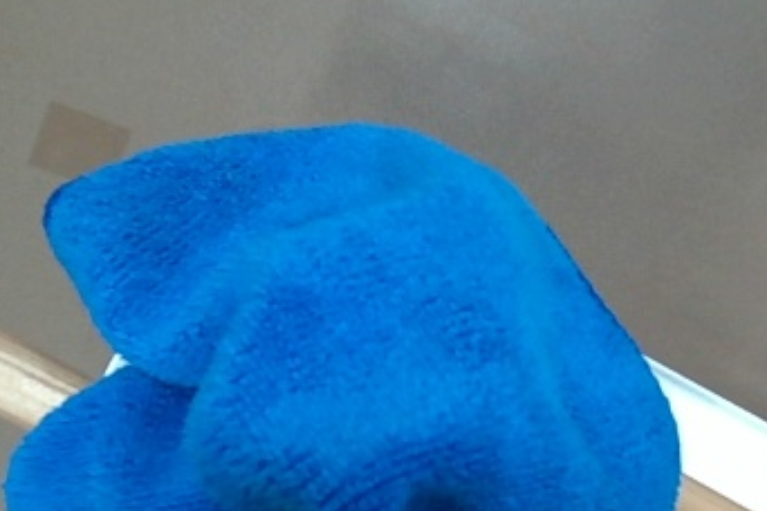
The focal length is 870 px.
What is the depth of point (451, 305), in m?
0.137
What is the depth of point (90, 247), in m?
0.166
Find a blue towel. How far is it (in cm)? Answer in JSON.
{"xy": [377, 386], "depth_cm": 13.5}
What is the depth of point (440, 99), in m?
0.311
